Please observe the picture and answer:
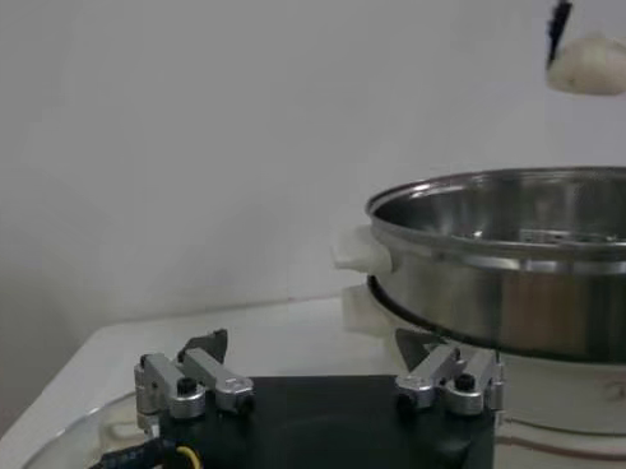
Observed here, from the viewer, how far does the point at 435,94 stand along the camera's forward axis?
666mm

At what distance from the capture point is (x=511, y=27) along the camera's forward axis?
0.649 metres

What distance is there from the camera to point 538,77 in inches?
26.53

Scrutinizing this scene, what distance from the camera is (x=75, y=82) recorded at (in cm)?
60.8

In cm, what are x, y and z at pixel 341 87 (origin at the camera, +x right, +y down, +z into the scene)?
(4.2, -22.6, 64.9)

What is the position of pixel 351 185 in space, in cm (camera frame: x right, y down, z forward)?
(6.1, -8.0, 69.4)

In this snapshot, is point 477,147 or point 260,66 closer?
point 260,66

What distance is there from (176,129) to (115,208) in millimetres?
165

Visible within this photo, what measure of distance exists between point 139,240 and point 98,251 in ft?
0.237

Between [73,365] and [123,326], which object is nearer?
[73,365]

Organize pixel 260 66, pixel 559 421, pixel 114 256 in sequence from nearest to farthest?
pixel 559 421
pixel 260 66
pixel 114 256

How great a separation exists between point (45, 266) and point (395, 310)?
0.626 metres

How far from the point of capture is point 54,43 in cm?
59.1

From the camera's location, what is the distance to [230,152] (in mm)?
659

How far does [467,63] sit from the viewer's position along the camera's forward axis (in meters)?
0.657

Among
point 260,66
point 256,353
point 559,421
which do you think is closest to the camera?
point 559,421

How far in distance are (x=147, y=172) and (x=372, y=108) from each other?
371 mm

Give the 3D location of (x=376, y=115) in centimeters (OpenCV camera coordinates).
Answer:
(9.9, -18.7, 66.6)

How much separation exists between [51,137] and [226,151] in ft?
0.886

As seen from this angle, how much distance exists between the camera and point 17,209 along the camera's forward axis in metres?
0.649

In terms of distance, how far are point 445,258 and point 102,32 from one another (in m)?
0.593

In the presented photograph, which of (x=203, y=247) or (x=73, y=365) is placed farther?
(x=203, y=247)

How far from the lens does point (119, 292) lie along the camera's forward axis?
2.312 ft
